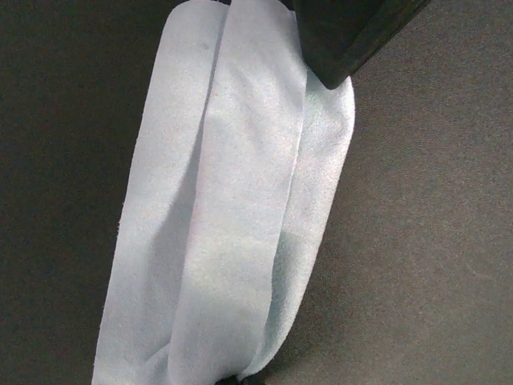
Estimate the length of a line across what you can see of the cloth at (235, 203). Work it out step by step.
Physical size ≈ 5.8 cm
Edge pixels: (129, 179), (325, 224)
Size in the image = sqrt((325 - 129)^2 + (224 - 179)^2) = 201 px
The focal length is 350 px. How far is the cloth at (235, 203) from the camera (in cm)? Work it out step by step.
Distance from the camera = focal length * physical size / size in the image = 350 * 5.8 / 201 = 10.1 cm
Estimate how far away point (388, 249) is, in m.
0.100
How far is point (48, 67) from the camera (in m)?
0.105
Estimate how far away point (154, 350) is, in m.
0.102
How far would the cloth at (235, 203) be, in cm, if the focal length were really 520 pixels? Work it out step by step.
Distance from the camera = focal length * physical size / size in the image = 520 * 5.8 / 201 = 15.0 cm
